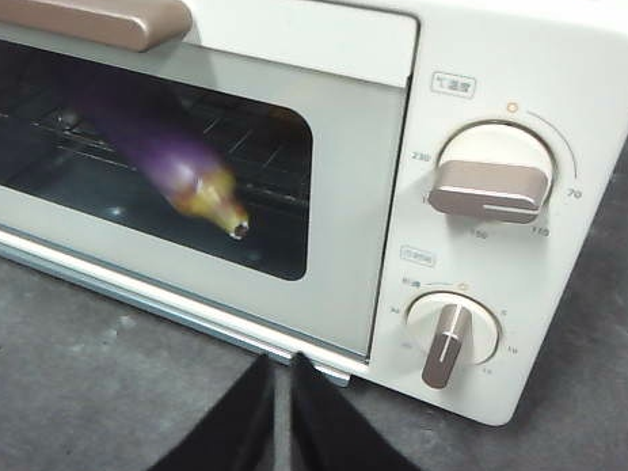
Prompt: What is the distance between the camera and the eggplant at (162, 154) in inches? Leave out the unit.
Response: 10.6

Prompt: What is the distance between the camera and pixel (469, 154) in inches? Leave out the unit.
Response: 7.9

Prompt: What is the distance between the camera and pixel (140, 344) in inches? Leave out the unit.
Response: 13.2

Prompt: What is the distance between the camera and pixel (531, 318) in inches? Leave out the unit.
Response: 9.2

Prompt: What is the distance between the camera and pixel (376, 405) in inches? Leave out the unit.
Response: 12.3

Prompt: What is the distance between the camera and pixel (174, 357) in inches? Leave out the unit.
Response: 12.9

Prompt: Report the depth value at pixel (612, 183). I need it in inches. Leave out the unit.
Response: 19.0

